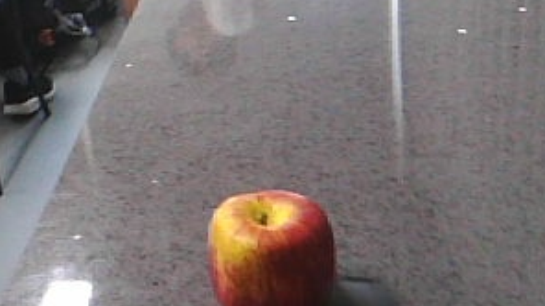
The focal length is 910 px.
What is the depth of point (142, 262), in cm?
58.7
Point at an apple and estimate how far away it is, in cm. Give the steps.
Location: (273, 244)
Edge pixels: (210, 259), (336, 259)
Span in the image = 336 − 210 = 126 px
Physical span ≈ 6.7 cm
Depth = focal length × physical span ÷ span in the image = 910 × 6.7 ÷ 126 = 48.4 cm
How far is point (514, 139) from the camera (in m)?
0.664
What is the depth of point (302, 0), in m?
1.028
